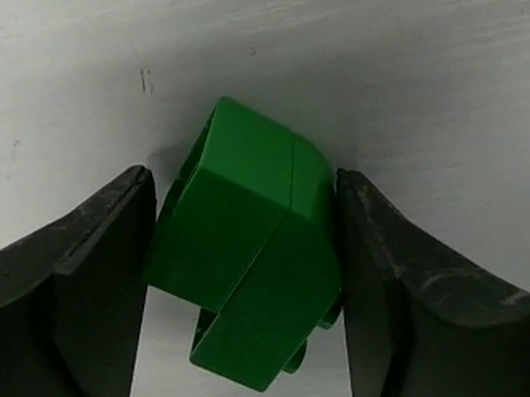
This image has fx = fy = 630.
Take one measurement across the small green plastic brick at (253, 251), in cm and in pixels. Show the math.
Physical span ≈ 5.5 cm
Opposite edges: (195, 364), (310, 142)
Span in the image = √((310 - 195)² + (364 - 142)²) = 250 px
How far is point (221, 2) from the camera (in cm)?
13.6
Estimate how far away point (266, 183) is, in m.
0.126
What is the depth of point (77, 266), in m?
0.088
